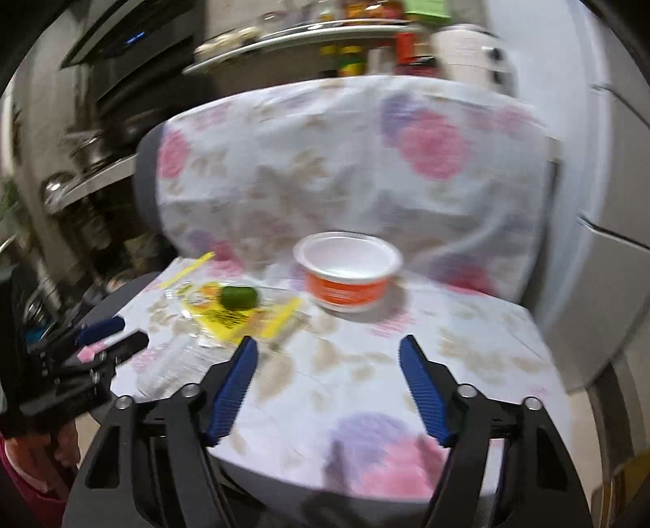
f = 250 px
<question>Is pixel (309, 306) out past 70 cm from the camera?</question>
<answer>Nope</answer>
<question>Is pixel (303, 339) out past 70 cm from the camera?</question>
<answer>Nope</answer>
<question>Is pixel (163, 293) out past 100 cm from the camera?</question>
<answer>Nope</answer>
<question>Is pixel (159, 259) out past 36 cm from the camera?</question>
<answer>Yep</answer>
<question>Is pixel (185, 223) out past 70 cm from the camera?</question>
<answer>Nope</answer>
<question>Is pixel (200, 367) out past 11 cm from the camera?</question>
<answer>Yep</answer>
